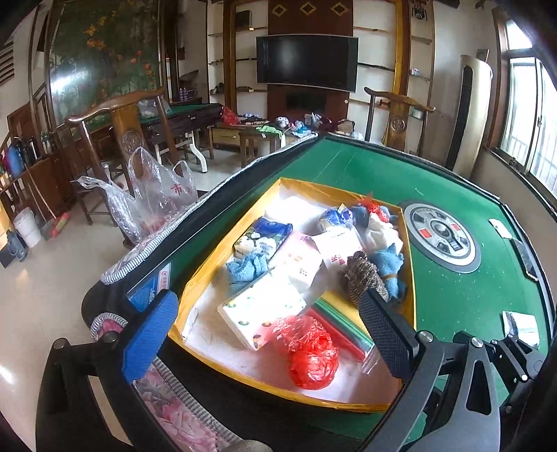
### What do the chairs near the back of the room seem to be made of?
The chairs seem to be made of brown wood.

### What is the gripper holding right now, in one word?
Nothing

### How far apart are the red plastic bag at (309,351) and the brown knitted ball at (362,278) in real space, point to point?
0.090m

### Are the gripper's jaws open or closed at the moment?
The gripper is open, with its fingers spread wide apart.

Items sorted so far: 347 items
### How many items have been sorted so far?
So far, 347 items have been sorted.

